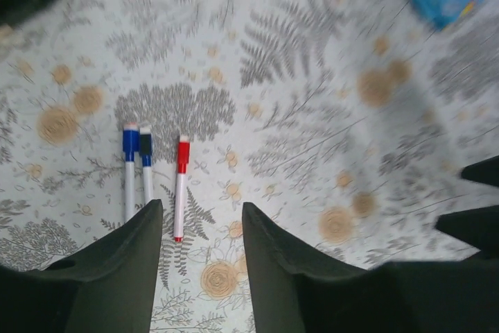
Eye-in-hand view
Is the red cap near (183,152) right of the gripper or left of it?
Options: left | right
left

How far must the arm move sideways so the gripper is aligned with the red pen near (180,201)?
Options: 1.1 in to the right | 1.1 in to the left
1.1 in to the left

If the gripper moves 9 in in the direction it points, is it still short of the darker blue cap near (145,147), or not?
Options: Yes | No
No

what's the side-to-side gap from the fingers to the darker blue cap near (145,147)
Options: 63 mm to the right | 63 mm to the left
63 mm to the left

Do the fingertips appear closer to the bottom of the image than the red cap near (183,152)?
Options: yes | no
yes

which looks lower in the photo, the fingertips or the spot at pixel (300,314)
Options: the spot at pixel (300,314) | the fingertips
the spot at pixel (300,314)

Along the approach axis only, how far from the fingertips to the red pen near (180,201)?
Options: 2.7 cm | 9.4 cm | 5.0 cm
9.4 cm

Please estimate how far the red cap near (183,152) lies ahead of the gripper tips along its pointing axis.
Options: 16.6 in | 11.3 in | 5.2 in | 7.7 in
5.2 in

